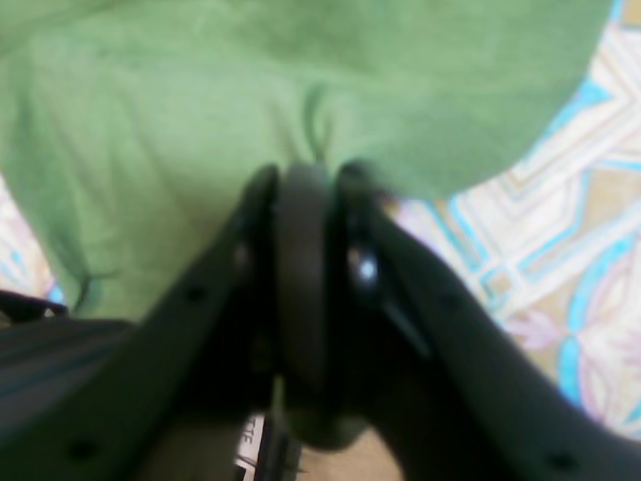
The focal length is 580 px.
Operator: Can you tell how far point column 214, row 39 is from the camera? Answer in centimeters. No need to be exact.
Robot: About 16 centimeters.
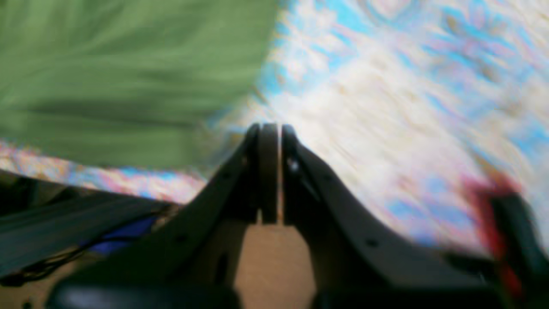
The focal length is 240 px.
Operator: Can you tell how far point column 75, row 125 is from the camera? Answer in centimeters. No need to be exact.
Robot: About 23 centimeters.
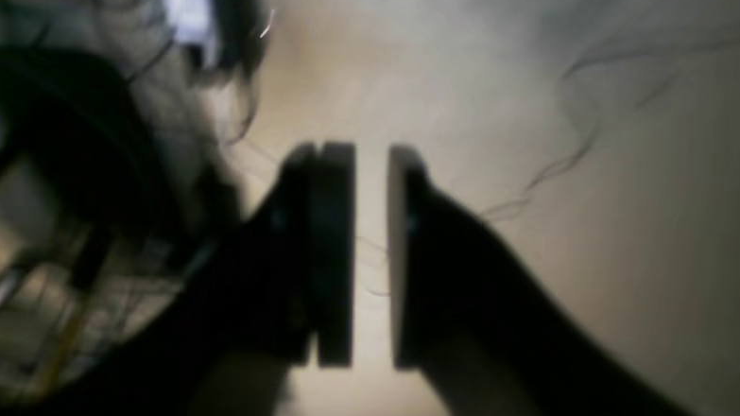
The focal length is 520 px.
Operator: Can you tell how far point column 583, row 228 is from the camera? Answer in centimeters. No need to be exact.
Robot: About 27 centimeters.
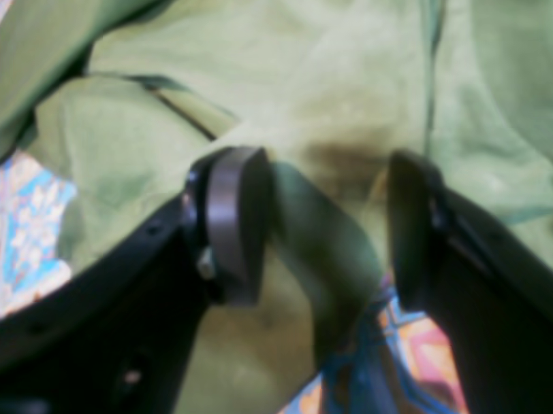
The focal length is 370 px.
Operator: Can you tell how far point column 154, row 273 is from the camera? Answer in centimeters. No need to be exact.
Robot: About 8 centimeters.
